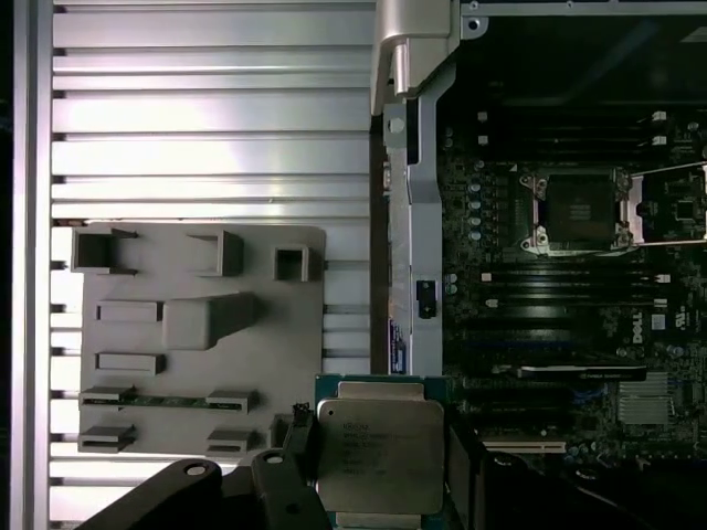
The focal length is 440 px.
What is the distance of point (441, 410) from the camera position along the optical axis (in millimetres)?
147

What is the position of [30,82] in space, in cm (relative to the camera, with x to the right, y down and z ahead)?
(-29.9, -17.8, 40.3)

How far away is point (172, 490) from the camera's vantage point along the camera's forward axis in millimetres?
92

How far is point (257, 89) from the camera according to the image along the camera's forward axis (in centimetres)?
39.9

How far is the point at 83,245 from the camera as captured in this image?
0.36 m

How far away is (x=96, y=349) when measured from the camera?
1.284ft

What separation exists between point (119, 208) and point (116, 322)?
0.11m

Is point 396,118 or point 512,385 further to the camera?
point 512,385

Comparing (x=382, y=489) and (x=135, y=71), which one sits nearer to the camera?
(x=382, y=489)

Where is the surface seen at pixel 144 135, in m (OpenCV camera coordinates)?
(-0.192, -0.128, 0.403)

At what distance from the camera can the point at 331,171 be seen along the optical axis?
39.7cm

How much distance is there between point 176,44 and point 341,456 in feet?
1.33

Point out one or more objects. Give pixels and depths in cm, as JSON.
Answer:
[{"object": "grey fixture tray", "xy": [198, 331], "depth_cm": 25.2}, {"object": "cpu", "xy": [379, 456], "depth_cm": 14.6}]

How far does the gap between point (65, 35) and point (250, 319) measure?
0.32 meters

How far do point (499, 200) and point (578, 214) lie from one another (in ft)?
0.23

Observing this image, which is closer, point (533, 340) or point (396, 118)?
point (396, 118)

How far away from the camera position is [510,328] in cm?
37.4

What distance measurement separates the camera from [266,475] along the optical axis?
103 mm
